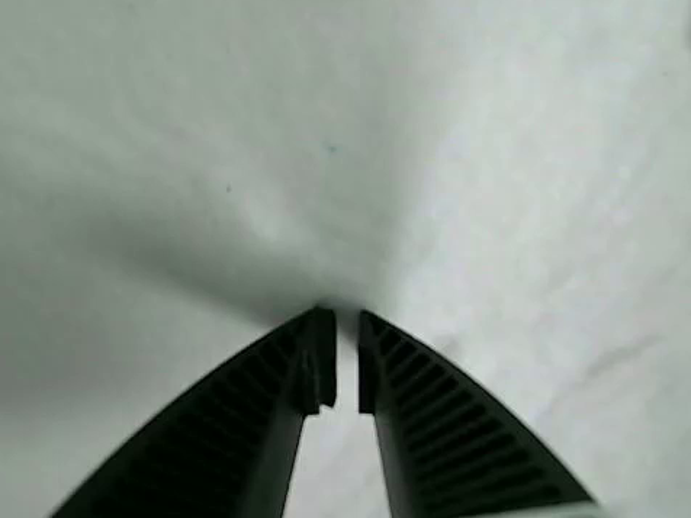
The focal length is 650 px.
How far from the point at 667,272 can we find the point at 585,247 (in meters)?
0.023

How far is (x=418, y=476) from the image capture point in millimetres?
91

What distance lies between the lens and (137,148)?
135mm

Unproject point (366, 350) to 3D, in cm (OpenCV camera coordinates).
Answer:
(0.4, 1.8, 12.7)

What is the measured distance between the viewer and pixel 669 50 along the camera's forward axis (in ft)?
0.413

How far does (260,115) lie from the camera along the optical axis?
0.427 feet

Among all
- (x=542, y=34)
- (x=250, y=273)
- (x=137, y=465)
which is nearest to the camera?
(x=137, y=465)

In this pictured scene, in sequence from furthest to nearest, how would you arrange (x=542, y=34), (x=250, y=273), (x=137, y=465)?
(x=250, y=273) → (x=542, y=34) → (x=137, y=465)

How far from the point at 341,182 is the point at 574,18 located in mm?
55

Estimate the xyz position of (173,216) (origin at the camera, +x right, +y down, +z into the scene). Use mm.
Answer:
(-37, -9, 144)

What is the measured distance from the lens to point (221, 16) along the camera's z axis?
0.393ft

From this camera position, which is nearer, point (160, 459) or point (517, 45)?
point (160, 459)

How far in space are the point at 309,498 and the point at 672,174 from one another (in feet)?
0.420

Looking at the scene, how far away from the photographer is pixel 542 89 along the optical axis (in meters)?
0.130

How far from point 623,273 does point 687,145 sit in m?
0.034

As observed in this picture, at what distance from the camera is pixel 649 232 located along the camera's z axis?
0.491 feet

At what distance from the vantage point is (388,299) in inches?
6.17

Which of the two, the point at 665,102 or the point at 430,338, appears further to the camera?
the point at 430,338

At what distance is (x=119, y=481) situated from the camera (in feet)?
0.293

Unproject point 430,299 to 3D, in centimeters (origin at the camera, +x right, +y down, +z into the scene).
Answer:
(2.0, 1.0, 15.7)

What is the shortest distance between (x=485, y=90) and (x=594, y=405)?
0.098m

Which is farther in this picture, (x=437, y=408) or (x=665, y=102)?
(x=665, y=102)

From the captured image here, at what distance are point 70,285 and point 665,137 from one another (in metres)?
0.135
